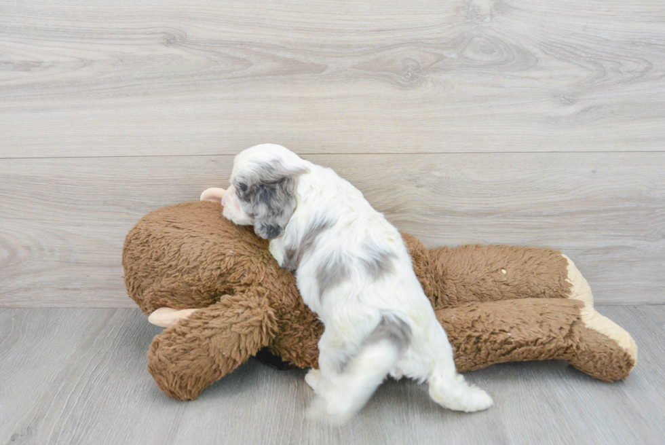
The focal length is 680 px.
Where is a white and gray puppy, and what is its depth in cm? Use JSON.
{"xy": [347, 282], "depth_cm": 66.0}
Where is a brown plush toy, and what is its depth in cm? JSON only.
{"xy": [273, 310], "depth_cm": 73.0}
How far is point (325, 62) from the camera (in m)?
0.795
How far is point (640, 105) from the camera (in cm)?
81.1
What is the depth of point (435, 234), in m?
0.866
